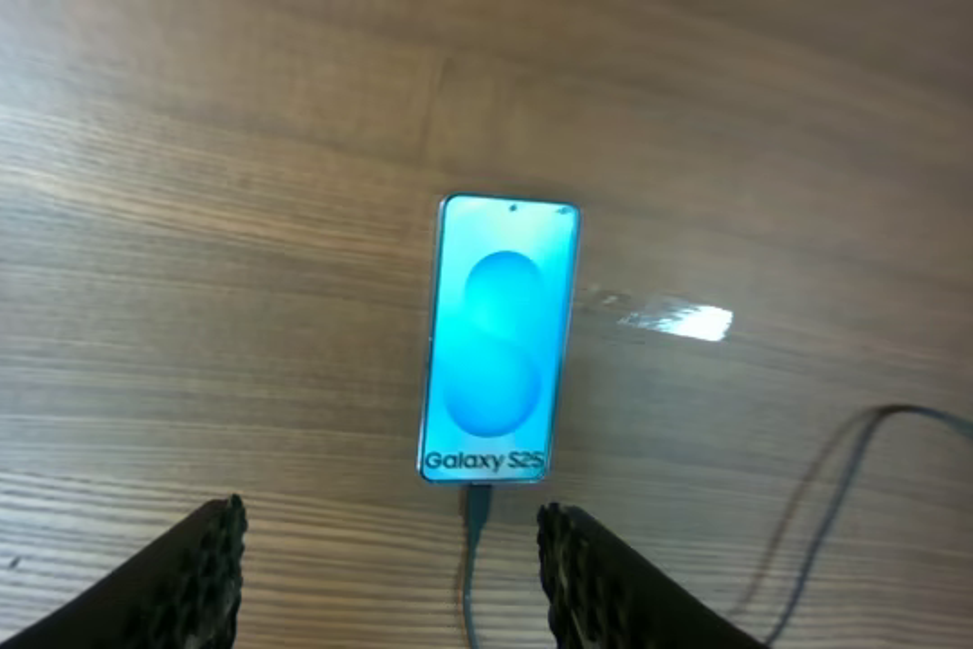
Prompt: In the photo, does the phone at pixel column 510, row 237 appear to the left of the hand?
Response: Nope.

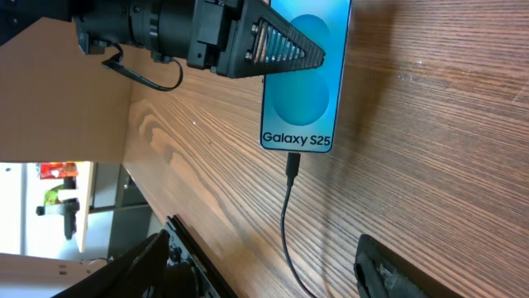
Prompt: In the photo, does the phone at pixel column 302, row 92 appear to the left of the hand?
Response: Nope.

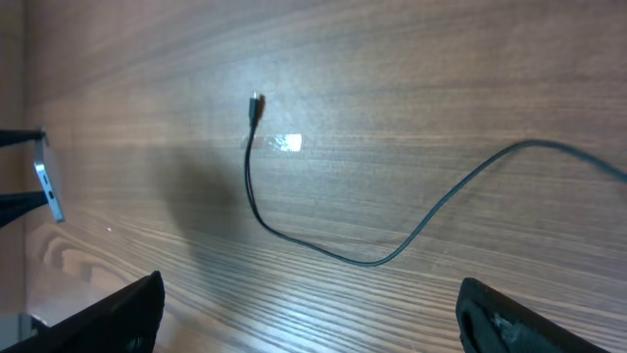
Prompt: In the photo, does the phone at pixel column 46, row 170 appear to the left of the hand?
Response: Yep.

